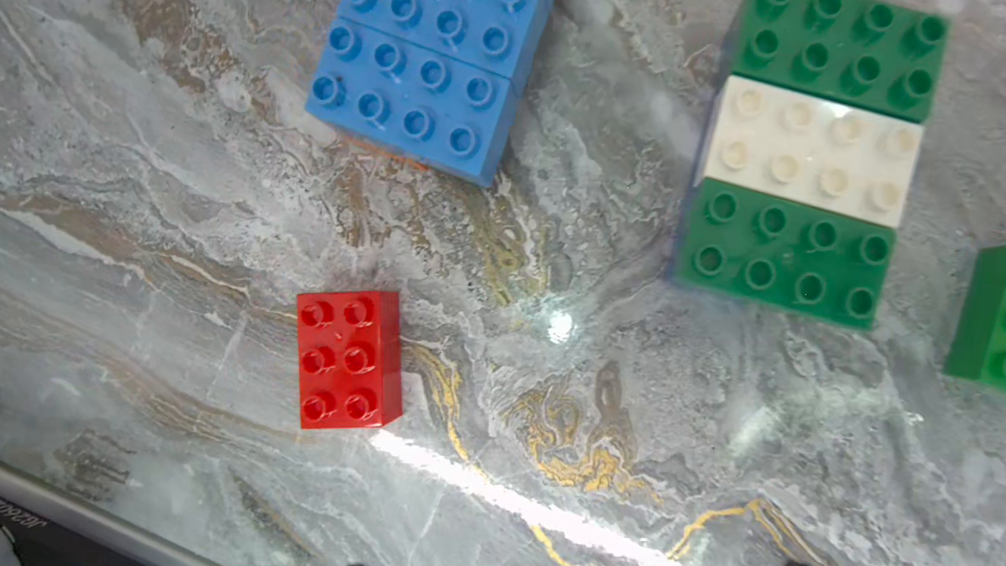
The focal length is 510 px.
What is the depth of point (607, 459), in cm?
20.5
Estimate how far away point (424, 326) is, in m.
0.21
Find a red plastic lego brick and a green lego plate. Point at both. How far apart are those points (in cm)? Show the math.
Red plastic lego brick: pixel (350, 394), depth ≈ 18.7 cm
Green lego plate: pixel (789, 254), depth ≈ 16.3 cm
Gap across the image ≈ 15.7 cm
Depth gap = 18.7 − 16.3 = 2.4 cm
Total distance = √(gap across the image² + depth gap²) = √(15.7² + 2.4²) = 15.9 cm
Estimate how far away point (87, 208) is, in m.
0.21
